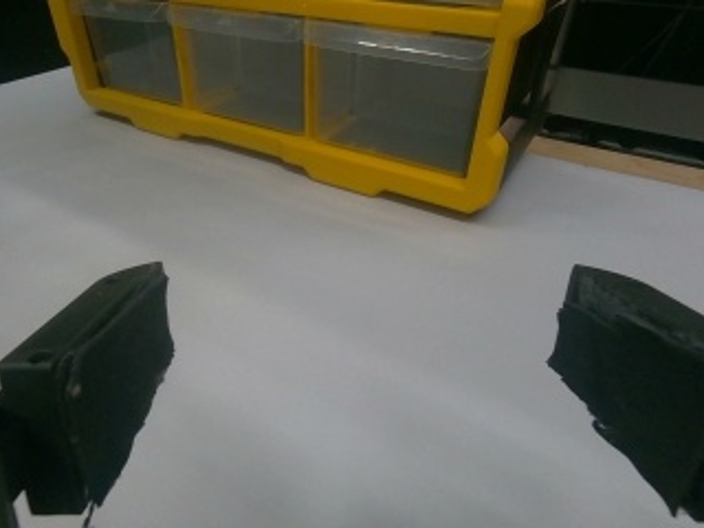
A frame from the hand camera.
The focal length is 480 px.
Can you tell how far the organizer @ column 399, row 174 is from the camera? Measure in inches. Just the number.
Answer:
12.3
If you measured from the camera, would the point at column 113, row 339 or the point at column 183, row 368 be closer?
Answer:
point at column 113, row 339
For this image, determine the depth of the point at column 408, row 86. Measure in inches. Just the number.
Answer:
11.4
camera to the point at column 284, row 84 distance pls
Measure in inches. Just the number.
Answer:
13.1
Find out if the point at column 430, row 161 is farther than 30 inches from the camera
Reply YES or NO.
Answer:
NO.
